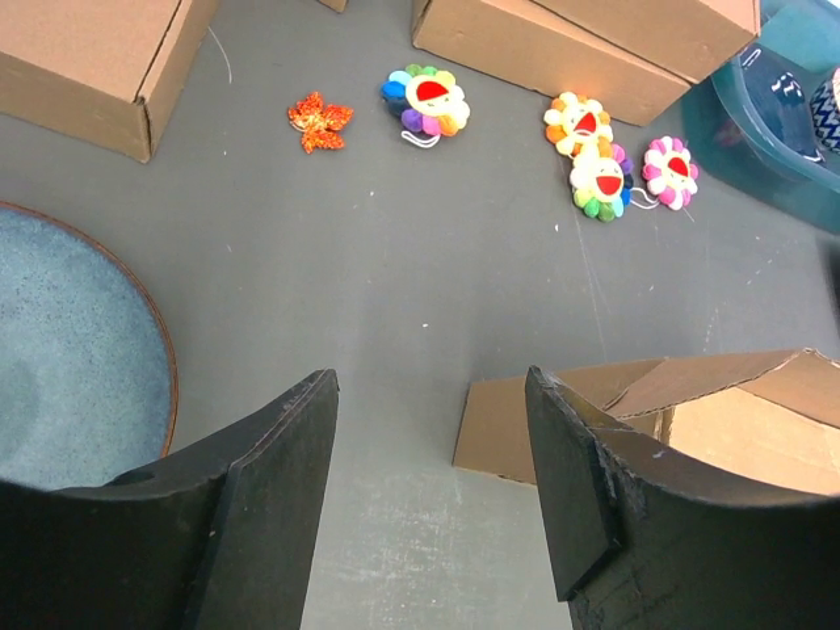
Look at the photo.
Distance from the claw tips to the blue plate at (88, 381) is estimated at 22.2 centimetres.
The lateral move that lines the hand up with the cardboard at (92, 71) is 17.8 centimetres to the left.
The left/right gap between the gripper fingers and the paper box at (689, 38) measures 21.6 centimetres to the right.
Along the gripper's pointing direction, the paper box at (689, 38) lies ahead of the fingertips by 37.3 centimetres.
